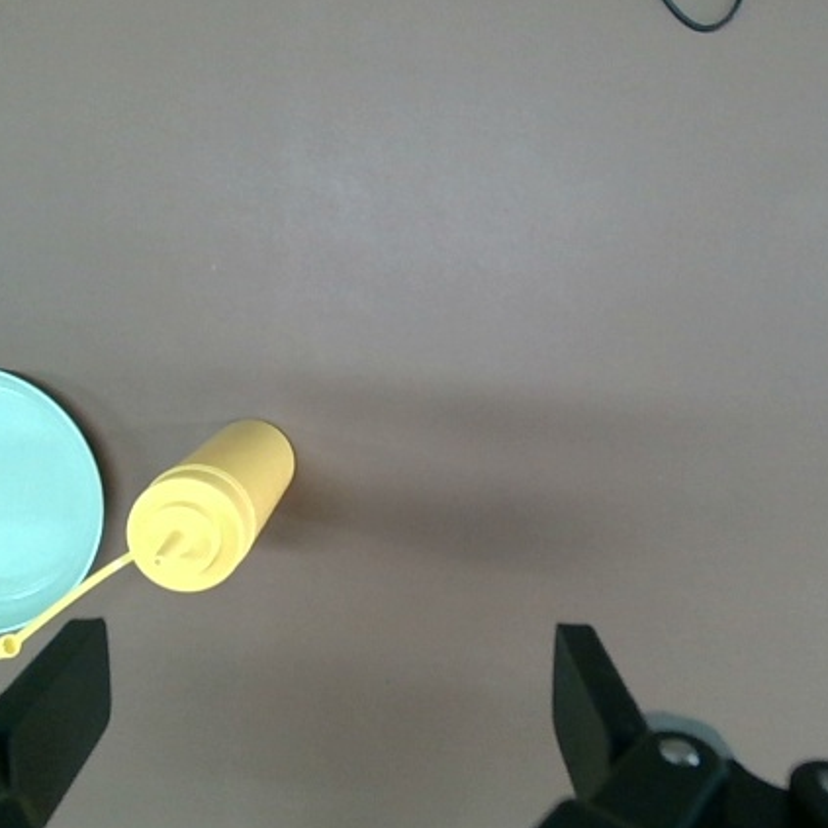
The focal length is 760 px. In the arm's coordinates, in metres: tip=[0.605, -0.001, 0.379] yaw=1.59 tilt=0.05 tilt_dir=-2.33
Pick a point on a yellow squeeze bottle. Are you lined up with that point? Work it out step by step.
Yellow squeeze bottle: at (202, 511)
Going straight down, the gripper lands at: (388, 408)
Error right in the image ≈ -0.090 m
Error up in the image ≈ -0.030 m
Image right, in the arm's axes = (cos(yaw), sin(yaw)) = (cos(1.59), sin(1.59)) = (-0.019, 1.000)
Image up, in the arm's axes = (-sin(yaw), cos(yaw)) = (-1.000, -0.019)
Move = error right × image right + error up × image up = -0.090 × (-0.019, 1.000) + (-0.030) × (-1.000, -0.019) = (0.032, -0.089) m
New position = tip + move = (0.605, -0.001) + (0.032, -0.089) = (0.637, -0.090) m
Length of the move = √(0.032² + (-0.089)²) = 0.095 m
Lined up (within 0.02 m)? 0.095 ≥ 0.02, so no
